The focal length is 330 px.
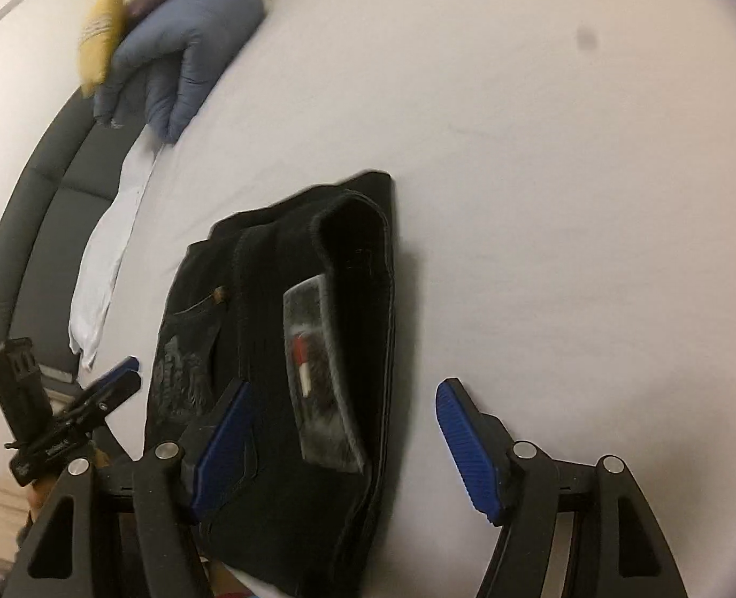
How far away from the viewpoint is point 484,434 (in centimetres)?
8.6

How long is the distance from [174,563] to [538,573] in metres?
0.064

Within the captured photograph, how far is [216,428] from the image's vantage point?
0.081 m

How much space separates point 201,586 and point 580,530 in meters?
0.084

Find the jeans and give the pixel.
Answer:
(299,382)

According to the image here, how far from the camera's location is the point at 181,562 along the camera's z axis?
0.037 m

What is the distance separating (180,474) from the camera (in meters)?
0.064

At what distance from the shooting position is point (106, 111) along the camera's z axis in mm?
969

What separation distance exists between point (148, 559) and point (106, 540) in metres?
0.030

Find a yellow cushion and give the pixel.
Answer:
(102, 40)

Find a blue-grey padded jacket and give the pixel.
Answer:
[182,61]

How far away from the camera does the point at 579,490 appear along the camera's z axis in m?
0.062

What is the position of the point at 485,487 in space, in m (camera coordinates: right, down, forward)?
(0.030, 0.047, 0.071)

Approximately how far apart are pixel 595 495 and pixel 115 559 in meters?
0.120

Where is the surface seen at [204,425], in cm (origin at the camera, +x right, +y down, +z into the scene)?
(-4.6, 3.6, 8.2)

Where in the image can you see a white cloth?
(107, 253)

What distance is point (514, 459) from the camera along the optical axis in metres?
0.072

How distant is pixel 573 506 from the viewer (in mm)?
62
